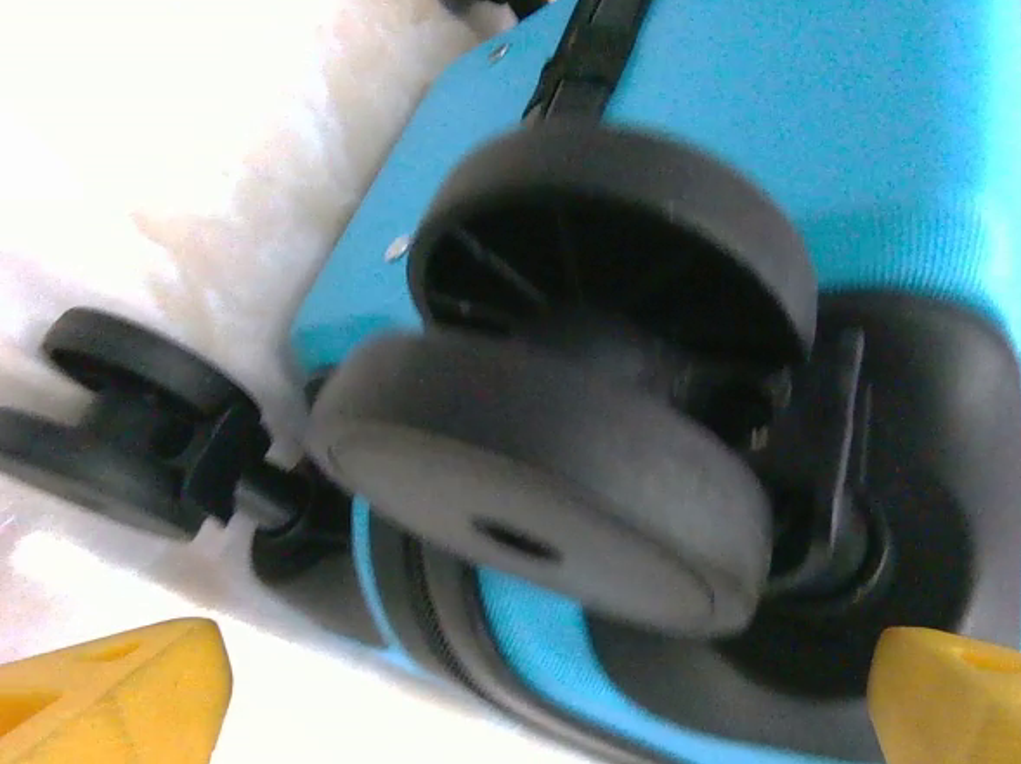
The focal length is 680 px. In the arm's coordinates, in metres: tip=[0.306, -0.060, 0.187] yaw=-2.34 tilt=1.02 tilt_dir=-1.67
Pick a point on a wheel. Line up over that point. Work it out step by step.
Wheel: pixel (555, 473)
Where the gripper would land: (86, 558)
Offset right in the picture ≈ -0.026 m, ignoring height (the point only appears right of the landing spot because of the viewpoint)
Offset up in the picture ≈ 0.025 m
Picture right, in the arm's axes = (cos(yaw), sin(yaw)) = (cos(-2.34), sin(-2.34)) = (-0.696, -0.718)
Picture up, in the arm's axes = (-sin(yaw), cos(yaw)) = (0.718, -0.696)
Move = offset right · picture right + offset up · picture up = -0.026 · (-0.696, -0.718) + 0.025 · (0.718, -0.696) = (0.036, 0.001) m
Goal = tip + move = (0.306, -0.060) + (0.036, 0.001) = (0.342, -0.059) m
Distance to move = √(0.036² + 0.001²) = 0.036 m
Already lined up (within 0.02 m)? 0.036 ≥ 0.02, so no
